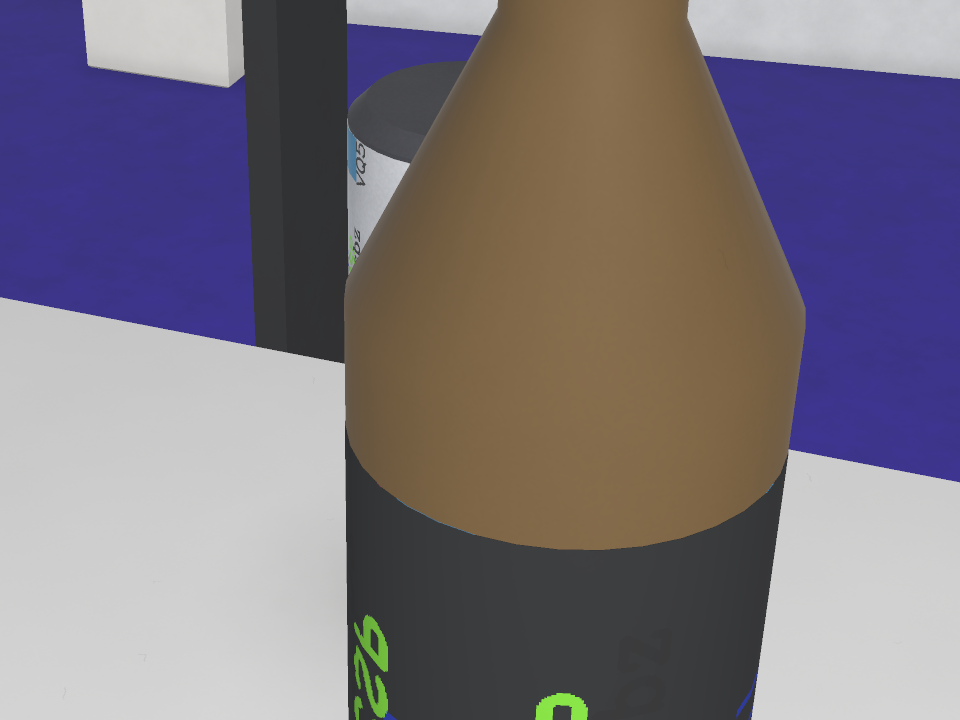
<question>How far is the spot at pixel (320, 59) from where the picture was taken, in centimetres? A rough figure will do.</question>
<answer>151cm</answer>
<question>How much extra distance from the camera does the spot at pixel (343, 688) have compared with the spot at pixel (635, 378), in centimetres? A rough figure will do.</question>
<answer>18cm</answer>
<question>For the log: distance between the spot at pixel (635, 378) and the spot at pixel (6, 65), in centimetres? A rough figure will do.</question>
<answer>277cm</answer>
<question>I want to know how far the spot at pixel (515, 522) is from the camera. [centimetres] A rough figure will do.</question>
<answer>25cm</answer>
<question>distance camera the spot at pixel (949, 126)
[centimetres] A rough figure will do.</question>
<answer>274cm</answer>
<question>The spot at pixel (6, 65) further away than the spot at pixel (601, 368)?</question>
<answer>yes</answer>
<question>How long would a straight line from the spot at pixel (343, 688) to the spot at pixel (949, 126) be, in centimetres? A rough figure will do.</question>
<answer>249cm</answer>
